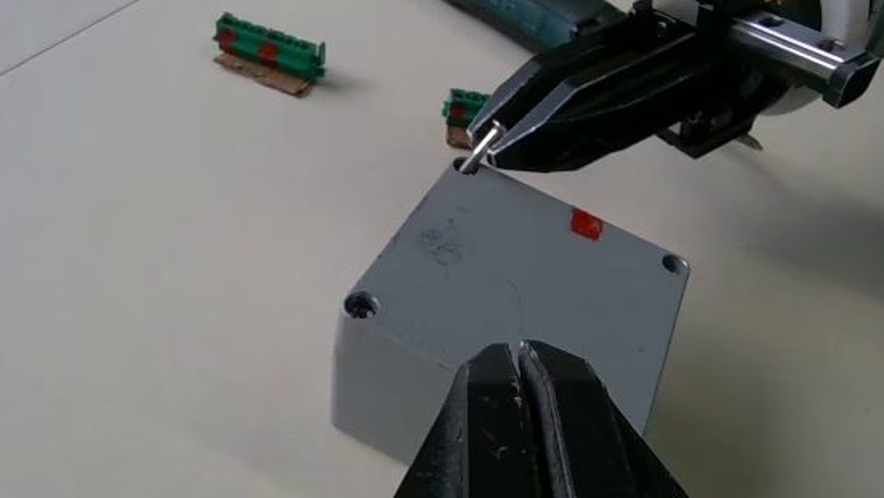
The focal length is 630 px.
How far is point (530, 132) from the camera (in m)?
0.18
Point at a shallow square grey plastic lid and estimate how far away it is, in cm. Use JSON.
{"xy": [487, 263], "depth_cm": 16.5}
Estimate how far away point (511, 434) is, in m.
0.07
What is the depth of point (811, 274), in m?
0.28
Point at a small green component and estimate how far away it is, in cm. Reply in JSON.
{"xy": [245, 39], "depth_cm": 27.3}
